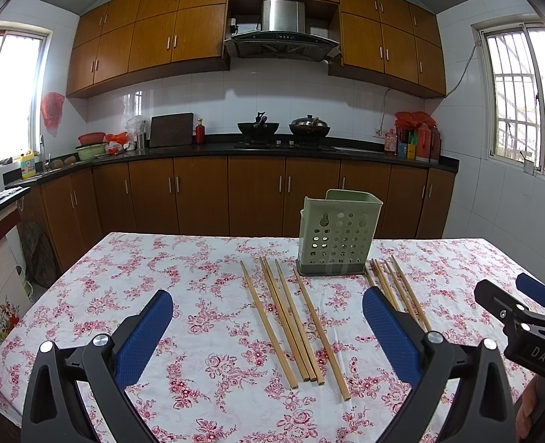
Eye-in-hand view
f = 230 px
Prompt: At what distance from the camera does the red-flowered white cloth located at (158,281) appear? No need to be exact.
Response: 0.35m.

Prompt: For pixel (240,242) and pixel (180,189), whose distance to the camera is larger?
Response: Pixel (180,189).

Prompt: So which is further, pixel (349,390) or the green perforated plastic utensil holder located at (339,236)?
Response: The green perforated plastic utensil holder located at (339,236).

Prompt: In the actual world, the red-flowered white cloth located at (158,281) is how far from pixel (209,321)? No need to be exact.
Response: 0.14m.

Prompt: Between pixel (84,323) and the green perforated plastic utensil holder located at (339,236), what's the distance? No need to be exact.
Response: 0.43m.

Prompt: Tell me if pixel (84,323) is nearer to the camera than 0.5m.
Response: Yep.

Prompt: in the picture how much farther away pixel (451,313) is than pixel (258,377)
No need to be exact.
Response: 0.07m.

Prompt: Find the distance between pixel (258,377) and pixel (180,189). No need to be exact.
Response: 1.48m.

